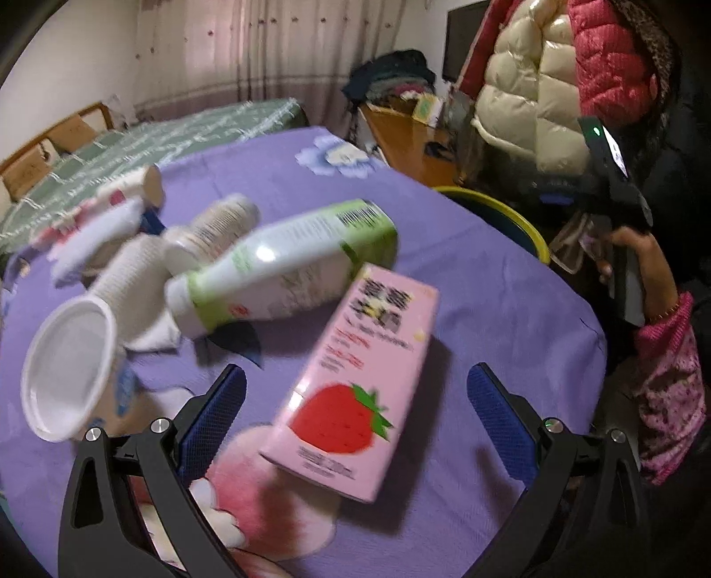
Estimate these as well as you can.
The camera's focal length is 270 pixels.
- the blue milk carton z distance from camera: Not in frame
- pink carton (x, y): (x=355, y=383)
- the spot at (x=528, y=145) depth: 0.396 metres
